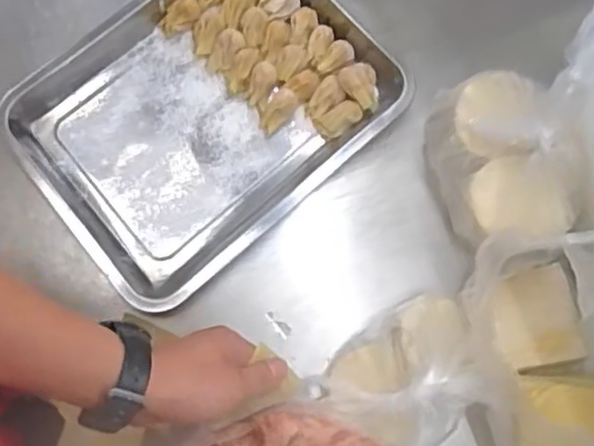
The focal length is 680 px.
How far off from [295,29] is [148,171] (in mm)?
205

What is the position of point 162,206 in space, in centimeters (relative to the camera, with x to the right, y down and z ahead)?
(-13.2, -1.7, 65.1)

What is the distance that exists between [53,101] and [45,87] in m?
0.018

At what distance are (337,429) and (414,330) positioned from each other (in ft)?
0.366

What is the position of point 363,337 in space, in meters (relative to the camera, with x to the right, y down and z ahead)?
(0.055, 0.098, 0.650)

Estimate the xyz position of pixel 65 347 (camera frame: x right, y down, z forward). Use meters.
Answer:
(-0.149, 0.078, 0.432)

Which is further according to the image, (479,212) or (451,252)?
(451,252)

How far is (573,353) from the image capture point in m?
0.655

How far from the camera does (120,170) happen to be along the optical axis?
651mm

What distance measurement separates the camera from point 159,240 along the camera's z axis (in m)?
0.646

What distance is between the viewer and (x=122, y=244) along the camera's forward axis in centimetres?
63.2

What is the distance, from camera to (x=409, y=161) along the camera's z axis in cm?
68.7

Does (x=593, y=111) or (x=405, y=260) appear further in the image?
(x=405, y=260)

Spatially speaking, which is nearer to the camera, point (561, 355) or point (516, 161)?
point (516, 161)

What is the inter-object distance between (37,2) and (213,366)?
0.449 metres

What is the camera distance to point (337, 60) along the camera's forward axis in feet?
2.178

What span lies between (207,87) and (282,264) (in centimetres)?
18.9

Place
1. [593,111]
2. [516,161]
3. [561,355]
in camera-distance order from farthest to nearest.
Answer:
[561,355] → [516,161] → [593,111]

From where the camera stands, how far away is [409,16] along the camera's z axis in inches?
27.77

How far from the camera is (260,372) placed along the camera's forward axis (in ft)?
1.747

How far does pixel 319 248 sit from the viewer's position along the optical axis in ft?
2.191

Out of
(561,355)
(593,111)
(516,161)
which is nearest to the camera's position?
(593,111)

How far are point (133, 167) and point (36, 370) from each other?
267mm
